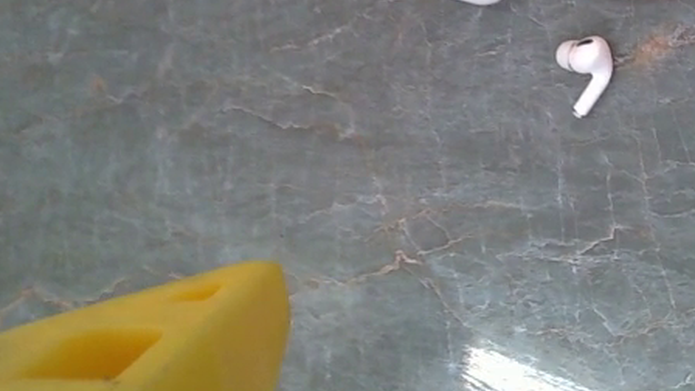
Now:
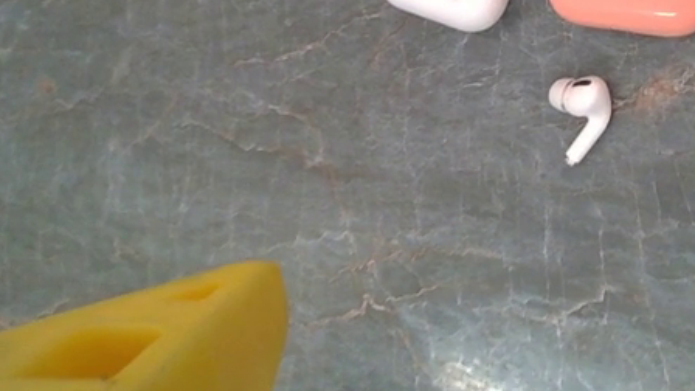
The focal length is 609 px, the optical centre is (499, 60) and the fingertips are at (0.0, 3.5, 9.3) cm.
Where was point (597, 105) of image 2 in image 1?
[599, 62]
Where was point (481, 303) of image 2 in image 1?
[503, 249]
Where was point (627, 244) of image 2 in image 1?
[632, 186]
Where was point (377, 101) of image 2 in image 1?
[402, 75]
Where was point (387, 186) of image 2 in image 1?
[414, 151]
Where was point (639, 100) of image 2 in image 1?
[638, 56]
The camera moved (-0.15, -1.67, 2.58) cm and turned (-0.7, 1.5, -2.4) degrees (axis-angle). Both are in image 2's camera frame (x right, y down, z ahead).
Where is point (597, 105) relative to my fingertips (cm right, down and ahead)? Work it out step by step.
Same point in image 1: (599, 62)
Lens distortion: small
Corrected for the turn = (599, 62) rotated by (0.7, -1.5, 2.4) degrees = (583, 58)
Disparity in y = 58 − 105 = -47 px
Pixels from centre = 58 − 60 = -2 px
Depth = (focal length × move down − pixels from centre × move ahead) / disparity = (609 × (-1.67) − (-2) × 2.58) / (-47) = (-1017.03 − (-5.16)) / (-47) = -1011.87 / (-47) = 21.5 cm
Right of the camera = (x − centre x) × depth / focal length = (597 − 499) × 21.5 / 609 = 3.5 cm
Down from the camera = (y − centre y) × depth / focal length = (105 − 60) × 21.5 / 609 = 1.6 cm
Offset = (right, down, depth) − fingertips = (3.5, 1.6, 21.5) − (0.0, 3.5, 9.3) = (3.5, -1.9, 12.2) cm
Would closing now pinch that exact spot? no
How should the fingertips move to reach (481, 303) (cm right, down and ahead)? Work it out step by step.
Same point in image 1: (503, 249)
Lens distortion: small
Corrected for the turn = (503, 249) rotated by (0.7, -1.5, 2.4) degrees = (479, 241)
Disparity in y = 241 − 303 = -62 px
Pixels from centre = 241 − 60 = 181 px
Depth = (focal length × move down − pixels from centre × move ahead) / disparity = (609 × (-1.67) − 181 × 2.58) / (-62) = (-1017.03 − 466.98) / (-62) = -1484.01 / (-62) = 23.9 cm
Right of the camera = (x − centre x) × depth / focal length = (481 − 499) × 23.9 / 609 = -0.7 cm
Down from the camera = (y − centre y) × depth / focal length = (303 − 60) × 23.9 / 609 = 9.5 cm
Offset = (right, down, depth) − fingertips = (-0.7, 9.5, 23.9) − (0.0, 3.5, 9.3) = (-0.7, 6.0, 14.6) cm
Would closing now pinch that exact spot? no
